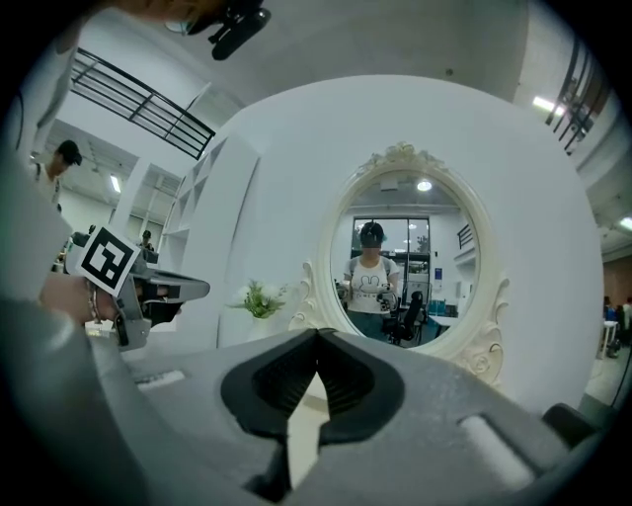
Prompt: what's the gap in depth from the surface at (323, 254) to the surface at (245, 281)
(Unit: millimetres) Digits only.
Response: 193

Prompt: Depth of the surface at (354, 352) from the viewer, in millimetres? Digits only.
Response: 71

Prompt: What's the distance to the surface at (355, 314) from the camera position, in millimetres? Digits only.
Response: 435

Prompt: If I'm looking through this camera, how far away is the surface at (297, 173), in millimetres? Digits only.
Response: 687

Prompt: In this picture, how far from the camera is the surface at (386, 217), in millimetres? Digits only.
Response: 465

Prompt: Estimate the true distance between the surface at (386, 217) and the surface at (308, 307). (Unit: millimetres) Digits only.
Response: 393

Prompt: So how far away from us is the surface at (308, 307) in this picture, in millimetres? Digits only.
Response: 466

